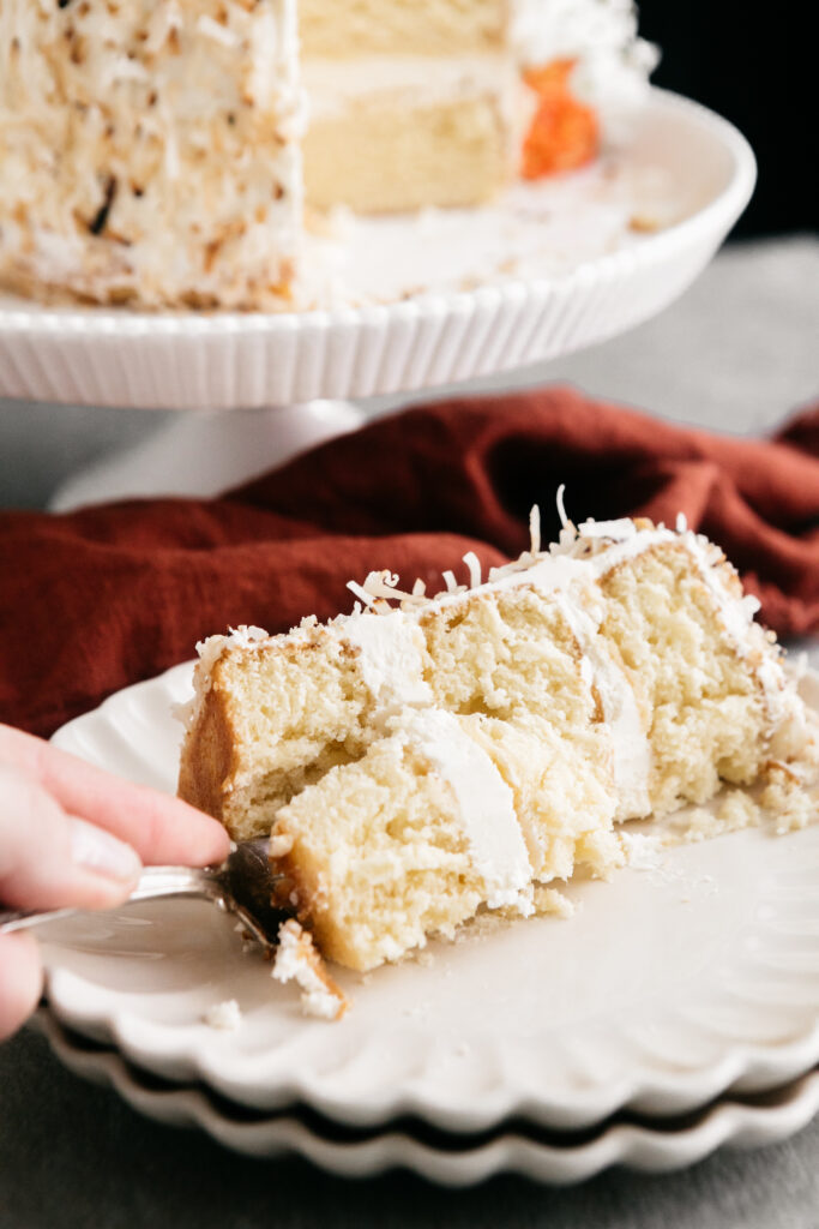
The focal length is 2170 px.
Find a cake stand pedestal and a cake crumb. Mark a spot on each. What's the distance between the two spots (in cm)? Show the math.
Cake stand pedestal: at (206, 453), depth ≈ 75.1 cm
Cake crumb: at (307, 972), depth ≈ 46.3 cm
Offset across the image ≈ 14.1 cm
Depth offset = 75.1 - 46.3 = 28.8 cm
Distance = √(offset across the image² + depth offset²) = √(14.1² + 28.8²) = 32.1 cm
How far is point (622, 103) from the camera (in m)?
0.901
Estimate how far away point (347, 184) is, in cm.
90.4
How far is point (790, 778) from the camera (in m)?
0.531
